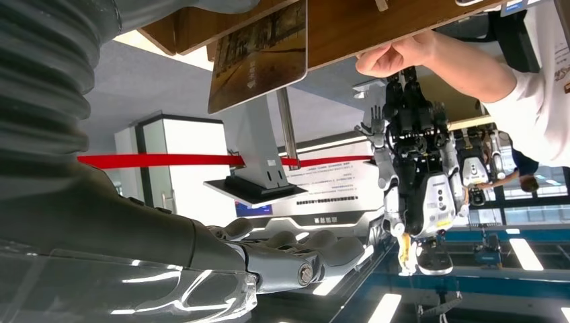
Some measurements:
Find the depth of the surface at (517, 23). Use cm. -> Looking through the camera, the surface at (517, 23) is about 88 cm away.
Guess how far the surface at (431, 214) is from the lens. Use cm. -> The camera sees the surface at (431, 214) at a depth of 182 cm.
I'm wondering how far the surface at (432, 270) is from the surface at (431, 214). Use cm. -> The direct distance between the surface at (431, 214) and the surface at (432, 270) works out to 37 cm.
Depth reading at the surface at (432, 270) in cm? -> From the viewpoint of this photo, the surface at (432, 270) is 186 cm away.
